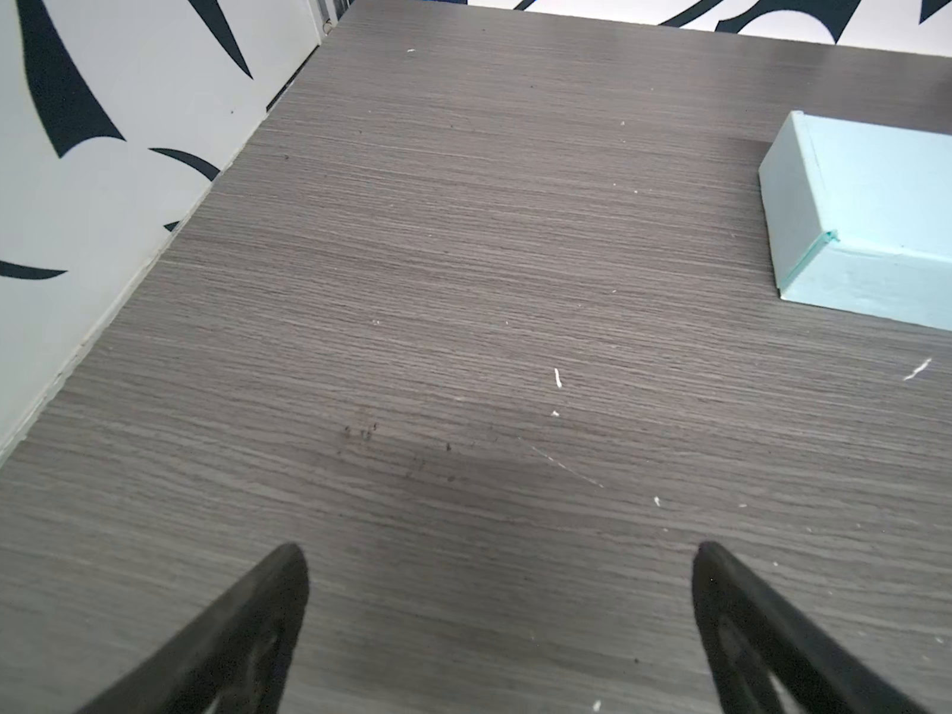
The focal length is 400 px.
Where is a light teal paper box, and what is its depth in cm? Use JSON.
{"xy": [910, 219], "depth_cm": 20.2}
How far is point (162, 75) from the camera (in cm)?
28.7
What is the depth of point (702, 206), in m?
0.268
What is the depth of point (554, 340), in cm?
21.3
